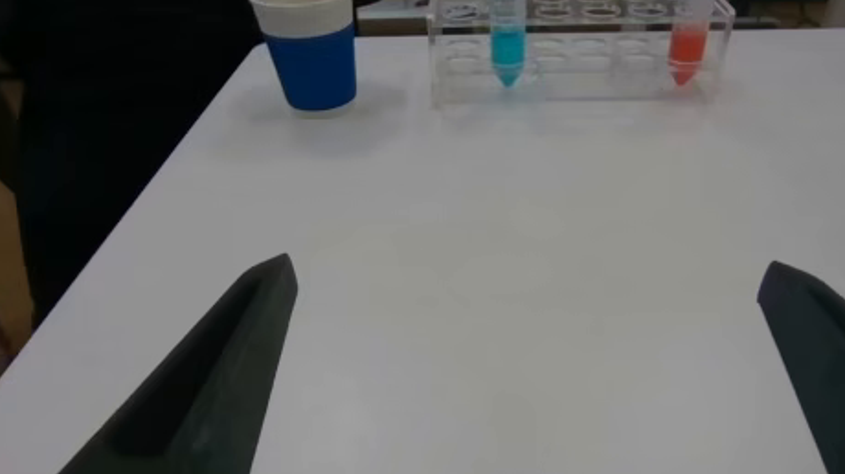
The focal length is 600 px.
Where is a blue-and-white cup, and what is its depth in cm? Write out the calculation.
Location: (300, 6)
Endpoints: (268, 46), (354, 41)
Size in pixels = sqrt((354 - 268)**2 + (46 - 41)**2) = 86 px
Real size ~ 6.4 cm
Distance = focal length * real size / size in pixels = 600 * 6.4 / 86 = 44.7 cm
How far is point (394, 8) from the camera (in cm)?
201.6
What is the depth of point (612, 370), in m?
0.290
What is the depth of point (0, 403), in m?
0.284
